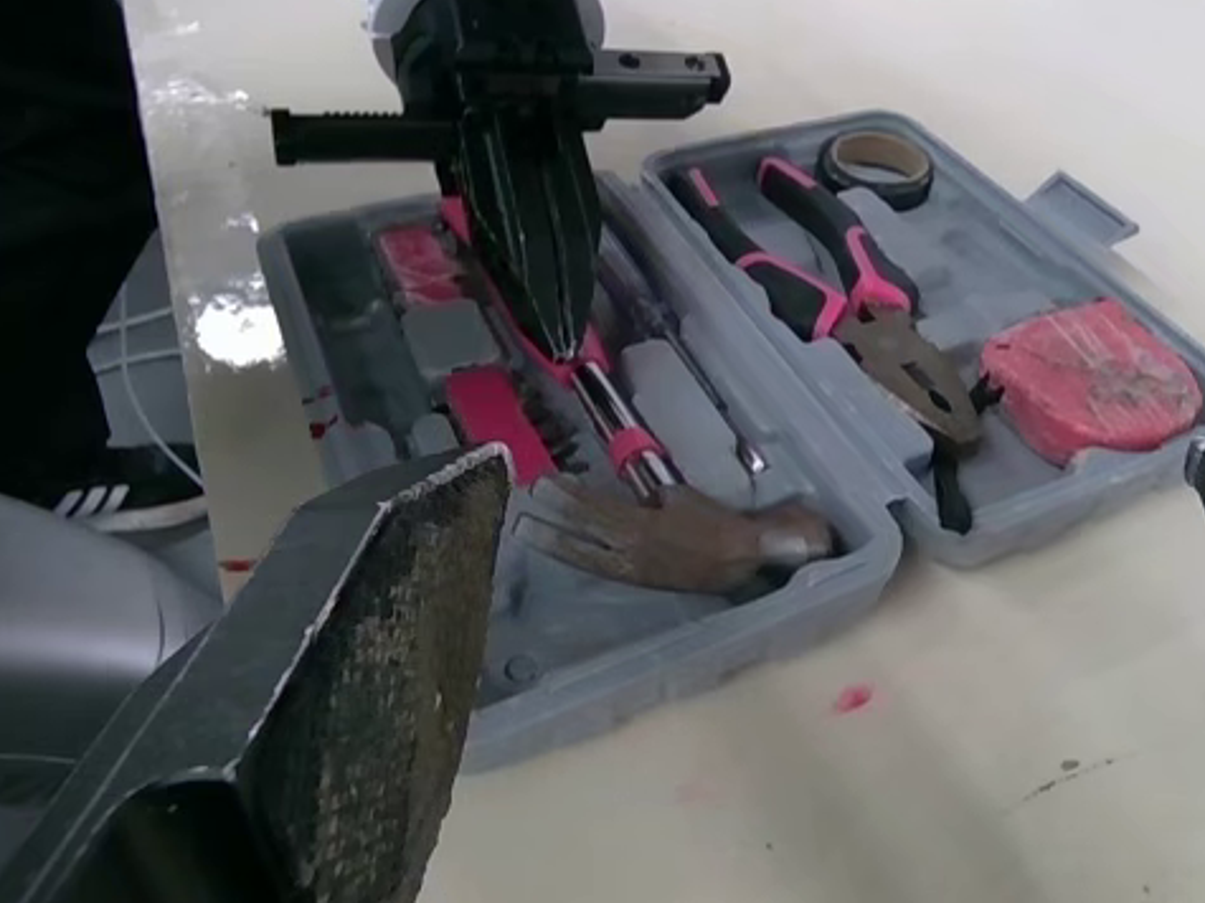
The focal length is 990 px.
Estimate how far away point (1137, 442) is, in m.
0.268
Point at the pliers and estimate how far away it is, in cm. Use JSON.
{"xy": [871, 313], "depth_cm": 30.5}
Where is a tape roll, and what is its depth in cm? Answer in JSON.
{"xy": [884, 161], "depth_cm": 37.2}
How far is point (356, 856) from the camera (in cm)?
6.5
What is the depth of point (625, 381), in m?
0.275
